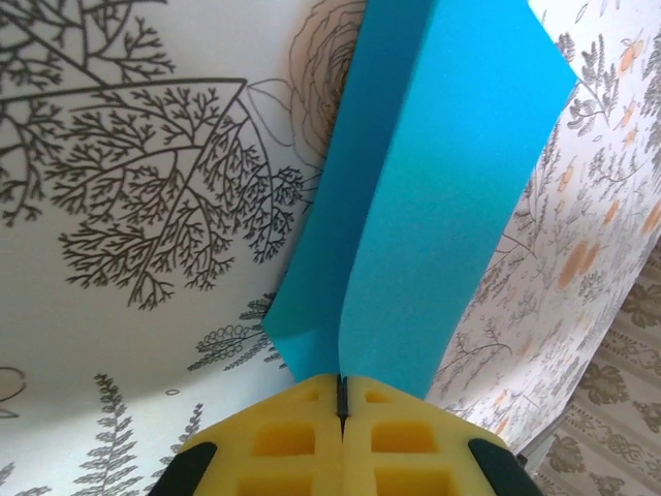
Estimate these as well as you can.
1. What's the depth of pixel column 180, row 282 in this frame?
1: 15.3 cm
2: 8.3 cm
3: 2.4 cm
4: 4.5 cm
2: 8.3 cm
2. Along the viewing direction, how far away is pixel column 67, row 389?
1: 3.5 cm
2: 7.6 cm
2: 7.6 cm
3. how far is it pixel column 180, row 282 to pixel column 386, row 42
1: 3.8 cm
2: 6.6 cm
2: 6.6 cm
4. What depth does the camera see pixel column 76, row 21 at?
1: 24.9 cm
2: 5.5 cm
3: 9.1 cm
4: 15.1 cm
2: 5.5 cm
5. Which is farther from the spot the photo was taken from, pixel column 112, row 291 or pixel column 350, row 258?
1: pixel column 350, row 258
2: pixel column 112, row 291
1: pixel column 350, row 258
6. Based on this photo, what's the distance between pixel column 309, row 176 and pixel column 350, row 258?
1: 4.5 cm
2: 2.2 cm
2: 2.2 cm
